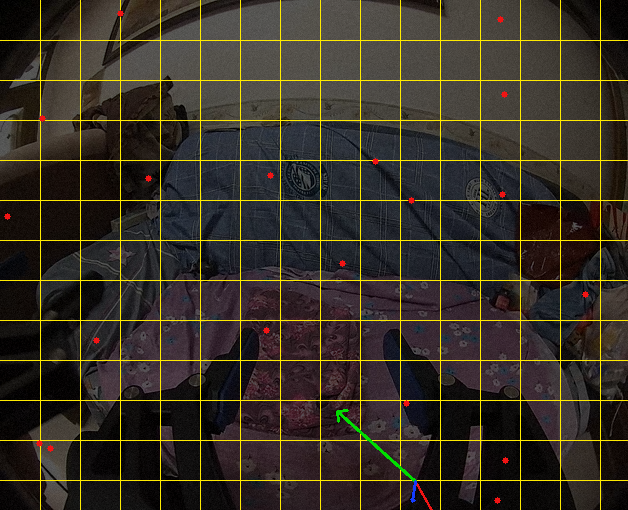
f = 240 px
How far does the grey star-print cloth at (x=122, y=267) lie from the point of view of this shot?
482 mm or so.
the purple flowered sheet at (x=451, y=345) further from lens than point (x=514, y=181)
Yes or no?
no
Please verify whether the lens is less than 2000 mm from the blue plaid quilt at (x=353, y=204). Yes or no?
yes
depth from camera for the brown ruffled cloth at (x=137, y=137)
The depth is 547 mm.
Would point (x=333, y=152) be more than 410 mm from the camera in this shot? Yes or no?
yes
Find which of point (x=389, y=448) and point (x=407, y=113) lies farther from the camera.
Probably point (x=407, y=113).
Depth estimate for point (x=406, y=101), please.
Close to 730 mm.
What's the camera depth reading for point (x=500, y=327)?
Depth: 474 mm.
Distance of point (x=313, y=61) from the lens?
697 mm.
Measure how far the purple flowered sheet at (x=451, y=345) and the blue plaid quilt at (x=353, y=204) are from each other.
My estimate is 432 mm.
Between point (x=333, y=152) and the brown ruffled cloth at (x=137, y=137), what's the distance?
~660 mm
